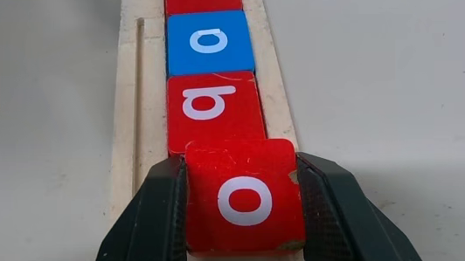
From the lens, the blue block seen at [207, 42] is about 0.129 meters away.
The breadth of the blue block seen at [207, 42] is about 0.031 meters.
